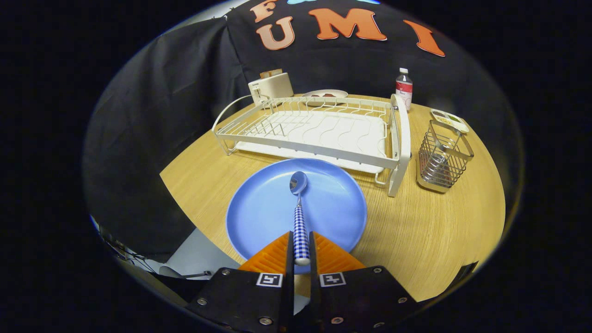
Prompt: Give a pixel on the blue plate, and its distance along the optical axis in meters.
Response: 263,208, 0.215 meters

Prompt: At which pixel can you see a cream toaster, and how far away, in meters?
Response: 271,86, 0.499 meters

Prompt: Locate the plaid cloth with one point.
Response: I don't see any plaid cloth in this image.

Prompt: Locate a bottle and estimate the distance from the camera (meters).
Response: 403,88, 0.320 meters

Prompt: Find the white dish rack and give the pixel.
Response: 314,132

